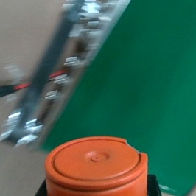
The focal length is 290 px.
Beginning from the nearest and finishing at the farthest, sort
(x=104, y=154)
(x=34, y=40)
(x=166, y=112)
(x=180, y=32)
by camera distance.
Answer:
(x=104, y=154), (x=180, y=32), (x=166, y=112), (x=34, y=40)

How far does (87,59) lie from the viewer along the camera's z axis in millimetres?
199

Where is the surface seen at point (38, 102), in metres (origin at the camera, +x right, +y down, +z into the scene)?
(-0.043, 0.003, 0.212)

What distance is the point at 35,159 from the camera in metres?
0.298

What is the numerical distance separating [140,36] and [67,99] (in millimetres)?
69

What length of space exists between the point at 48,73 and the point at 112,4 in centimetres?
6.7

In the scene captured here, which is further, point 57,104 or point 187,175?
point 187,175

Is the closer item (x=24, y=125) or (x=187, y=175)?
(x=24, y=125)

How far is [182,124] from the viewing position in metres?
0.237

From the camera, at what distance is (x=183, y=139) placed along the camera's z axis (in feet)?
0.799

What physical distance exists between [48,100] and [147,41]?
0.278ft

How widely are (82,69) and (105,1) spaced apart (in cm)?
6.0

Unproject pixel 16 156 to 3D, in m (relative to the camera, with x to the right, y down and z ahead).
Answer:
(-0.080, 0.057, 0.292)

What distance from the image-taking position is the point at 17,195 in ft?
1.017

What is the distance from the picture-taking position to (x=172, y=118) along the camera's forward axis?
0.233 meters

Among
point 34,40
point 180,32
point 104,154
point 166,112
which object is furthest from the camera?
point 34,40

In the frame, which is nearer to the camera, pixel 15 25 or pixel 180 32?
pixel 180 32

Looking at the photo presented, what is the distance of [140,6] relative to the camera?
19.1 centimetres

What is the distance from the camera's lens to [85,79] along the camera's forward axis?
20.3cm

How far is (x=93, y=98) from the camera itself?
0.690ft

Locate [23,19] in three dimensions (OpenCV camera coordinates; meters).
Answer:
(-0.063, -0.067, 0.244)

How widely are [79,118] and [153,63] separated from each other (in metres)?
0.068
